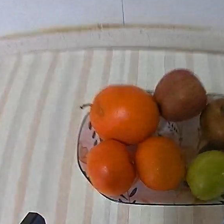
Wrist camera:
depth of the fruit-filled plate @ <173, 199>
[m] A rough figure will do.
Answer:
0.26 metres
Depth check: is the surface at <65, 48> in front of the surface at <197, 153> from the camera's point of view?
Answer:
no
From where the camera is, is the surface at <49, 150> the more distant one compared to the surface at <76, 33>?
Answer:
no
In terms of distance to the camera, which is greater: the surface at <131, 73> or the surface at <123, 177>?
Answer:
the surface at <131, 73>
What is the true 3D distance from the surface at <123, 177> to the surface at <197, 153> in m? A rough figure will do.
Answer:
0.12 metres
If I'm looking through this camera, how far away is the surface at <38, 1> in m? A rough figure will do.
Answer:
0.36 metres
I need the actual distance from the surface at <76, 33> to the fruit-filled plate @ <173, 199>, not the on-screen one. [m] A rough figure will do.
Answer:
0.31 metres
